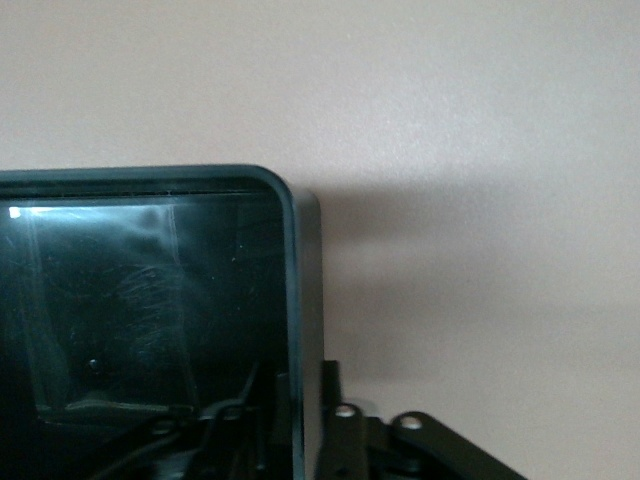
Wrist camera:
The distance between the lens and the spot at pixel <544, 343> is 207 mm.
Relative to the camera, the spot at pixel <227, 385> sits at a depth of 222 mm.
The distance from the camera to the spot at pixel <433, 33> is 192 mm.
